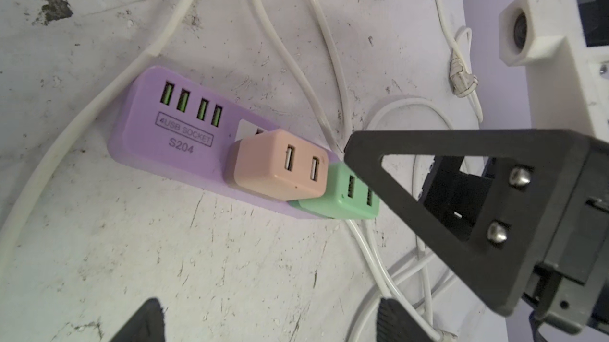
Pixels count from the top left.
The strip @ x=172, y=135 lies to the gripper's left.
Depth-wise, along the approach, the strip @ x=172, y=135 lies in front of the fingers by 10 cm.
